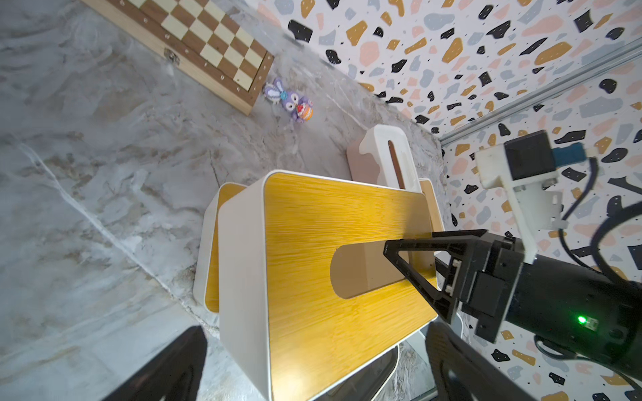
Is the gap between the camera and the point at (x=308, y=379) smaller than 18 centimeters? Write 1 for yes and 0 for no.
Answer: 1
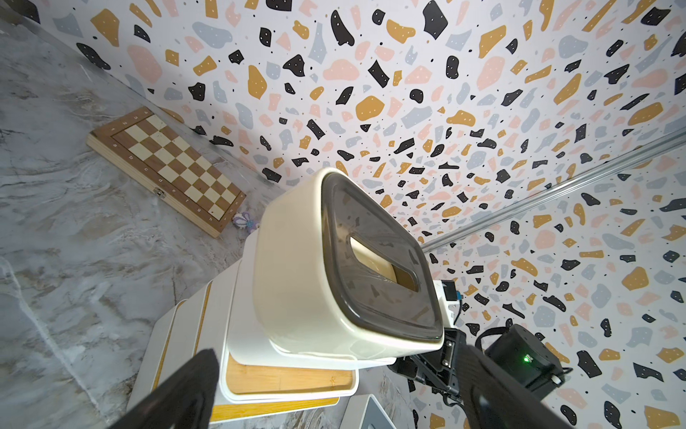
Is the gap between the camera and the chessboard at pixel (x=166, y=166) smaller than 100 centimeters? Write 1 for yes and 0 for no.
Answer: 1
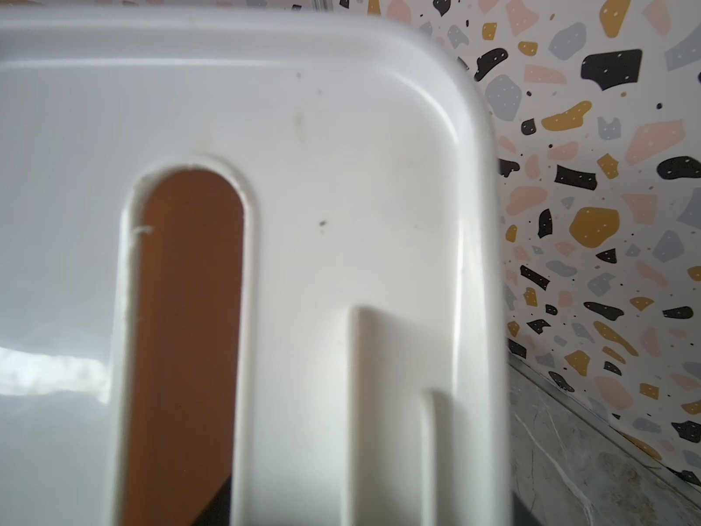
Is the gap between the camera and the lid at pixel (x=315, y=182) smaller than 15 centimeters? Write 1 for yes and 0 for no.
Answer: 1
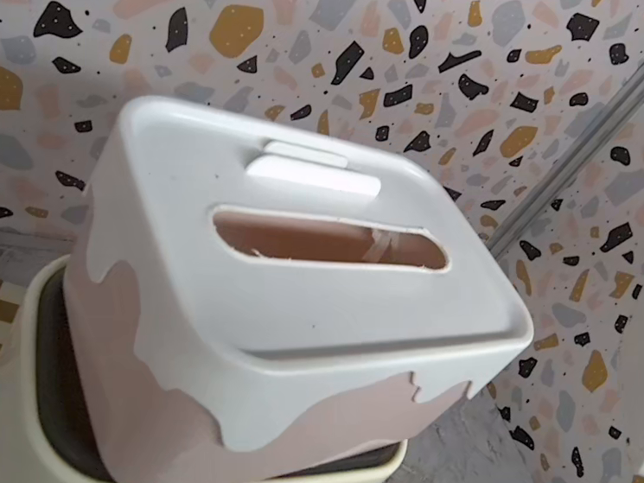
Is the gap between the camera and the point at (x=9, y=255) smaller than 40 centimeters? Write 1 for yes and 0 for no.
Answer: 0
